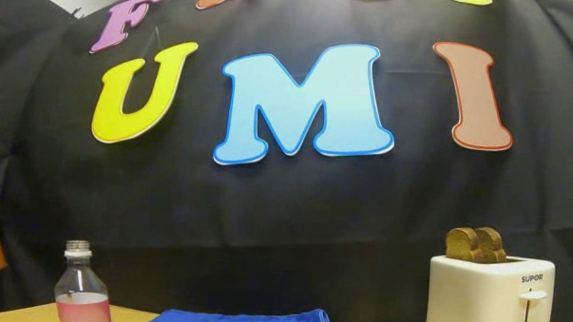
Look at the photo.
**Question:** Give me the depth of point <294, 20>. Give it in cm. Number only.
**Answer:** 68.5

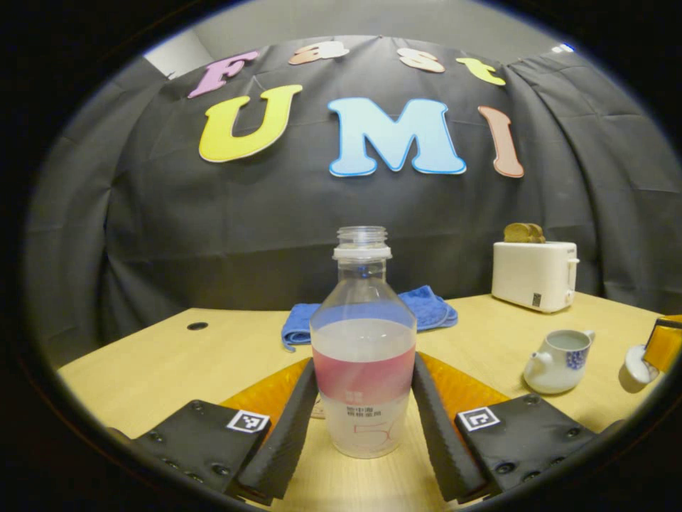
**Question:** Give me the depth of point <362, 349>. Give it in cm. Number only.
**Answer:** 10.1

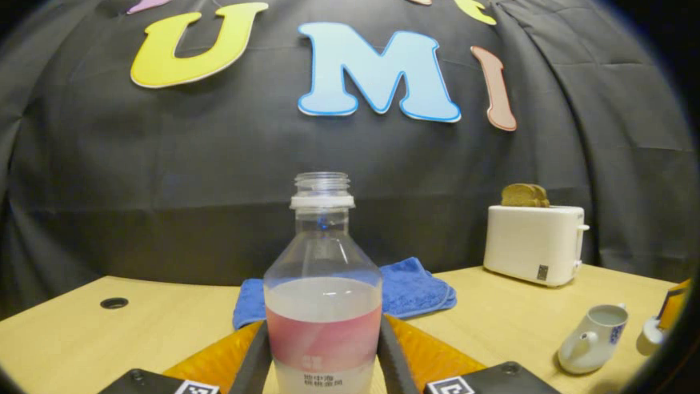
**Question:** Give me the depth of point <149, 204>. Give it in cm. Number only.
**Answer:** 38.4

